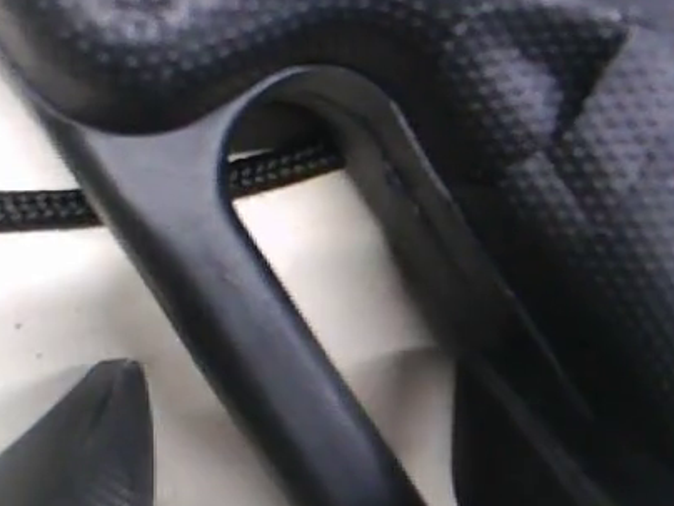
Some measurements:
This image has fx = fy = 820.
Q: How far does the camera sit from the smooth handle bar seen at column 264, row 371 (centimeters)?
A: The smooth handle bar seen at column 264, row 371 sits about 9.5 cm away.
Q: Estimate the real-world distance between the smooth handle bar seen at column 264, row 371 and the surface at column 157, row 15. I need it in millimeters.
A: Close to 41 mm.
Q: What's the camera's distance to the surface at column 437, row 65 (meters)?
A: It's 0.089 m away.
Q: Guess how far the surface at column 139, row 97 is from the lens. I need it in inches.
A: 3.3 in from the camera.
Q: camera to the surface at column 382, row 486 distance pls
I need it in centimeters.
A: 9.8 cm from the camera.
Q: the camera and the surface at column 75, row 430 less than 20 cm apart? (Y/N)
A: Y
